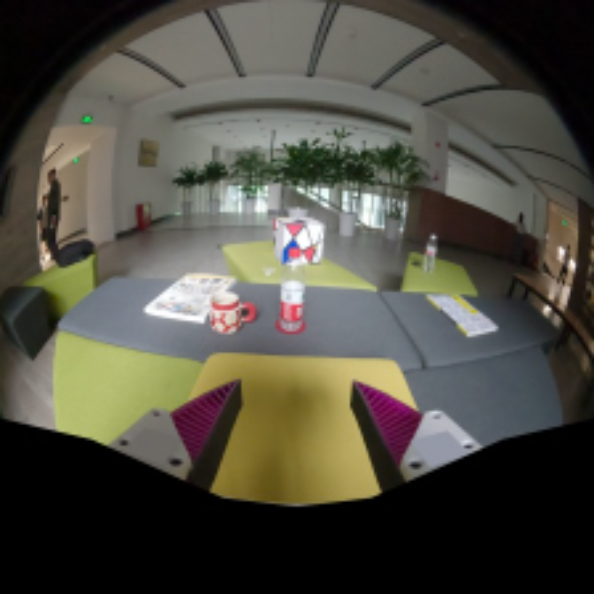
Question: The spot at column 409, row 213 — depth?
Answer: ~4.31 meters.

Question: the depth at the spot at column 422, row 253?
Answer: ~3.54 meters.

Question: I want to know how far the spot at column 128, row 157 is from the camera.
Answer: ~3.17 meters.

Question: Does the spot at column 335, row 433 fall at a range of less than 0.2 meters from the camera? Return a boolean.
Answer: False

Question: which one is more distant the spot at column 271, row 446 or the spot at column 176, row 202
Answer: The spot at column 176, row 202.

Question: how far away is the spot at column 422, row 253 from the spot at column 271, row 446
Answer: ~4.04 meters.

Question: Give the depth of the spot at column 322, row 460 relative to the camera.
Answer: ~0.29 meters.

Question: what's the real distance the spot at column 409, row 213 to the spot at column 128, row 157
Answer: ~6.20 meters.

